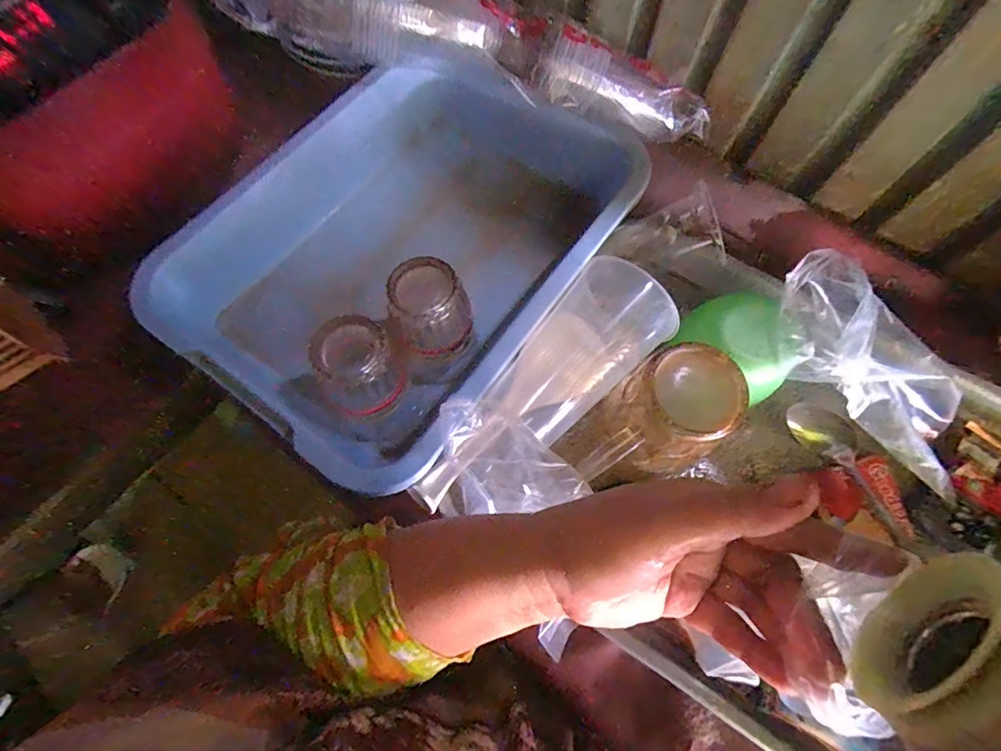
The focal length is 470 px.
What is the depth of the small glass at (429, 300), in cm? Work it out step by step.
Edges: (430, 256), (430, 358)
Real size: about 7.5 cm
Size in pixels = 358 - 256 = 102 px
Distance from the camera = focal length * real size / size in pixels = 470 * 7.5 / 102 = 34.6 cm
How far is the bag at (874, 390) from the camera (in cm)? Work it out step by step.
Edges: (782, 317), (954, 491)
Real size: about 17.5 cm
Size in pixels = sqrt((954 - 782)^2 + (491 - 317)^2) = 245 px
Distance from the camera = focal length * real size / size in pixels = 470 * 17.5 / 245 = 33.6 cm
